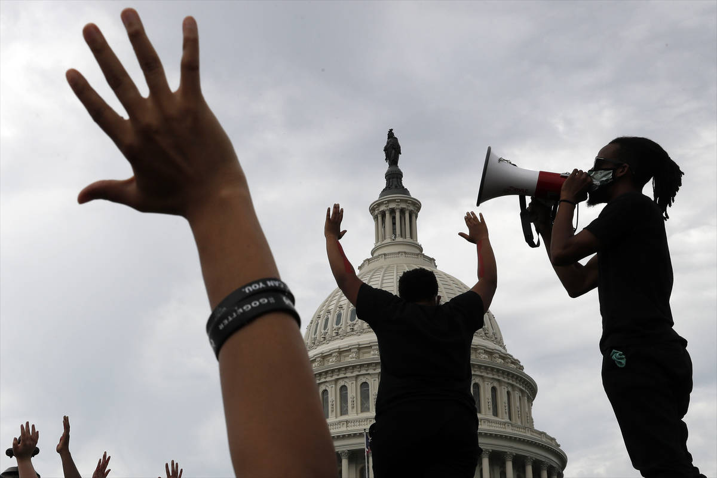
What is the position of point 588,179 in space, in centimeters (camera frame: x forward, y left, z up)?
(464, -131, 34)

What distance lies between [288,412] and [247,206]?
1.44 ft

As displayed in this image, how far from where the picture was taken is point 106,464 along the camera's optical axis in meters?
7.08

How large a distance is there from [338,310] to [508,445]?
2034 cm

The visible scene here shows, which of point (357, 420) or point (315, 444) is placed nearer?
point (315, 444)

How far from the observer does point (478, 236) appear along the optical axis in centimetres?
577

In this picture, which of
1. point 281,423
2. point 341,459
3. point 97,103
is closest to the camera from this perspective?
point 281,423

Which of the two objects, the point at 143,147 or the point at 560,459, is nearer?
the point at 143,147

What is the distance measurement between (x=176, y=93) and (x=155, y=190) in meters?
0.22

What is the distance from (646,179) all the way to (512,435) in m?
66.7

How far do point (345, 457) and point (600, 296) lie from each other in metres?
63.3

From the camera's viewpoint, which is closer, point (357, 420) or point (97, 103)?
point (97, 103)

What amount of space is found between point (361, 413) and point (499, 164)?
6508 cm

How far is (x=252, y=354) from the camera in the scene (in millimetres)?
1521

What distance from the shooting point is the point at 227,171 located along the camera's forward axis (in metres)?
1.70

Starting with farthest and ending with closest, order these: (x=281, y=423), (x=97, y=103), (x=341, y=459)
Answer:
(x=341, y=459)
(x=97, y=103)
(x=281, y=423)

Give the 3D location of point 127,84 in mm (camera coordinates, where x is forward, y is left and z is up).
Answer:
(1704, 481, 322)

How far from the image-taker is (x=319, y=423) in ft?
4.95

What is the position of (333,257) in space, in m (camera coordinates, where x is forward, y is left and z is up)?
(5.34, 0.17, -0.12)

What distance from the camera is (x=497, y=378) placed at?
7394 centimetres

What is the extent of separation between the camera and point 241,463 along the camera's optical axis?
1.50 meters

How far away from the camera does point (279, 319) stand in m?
1.57

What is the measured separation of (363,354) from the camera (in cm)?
7181
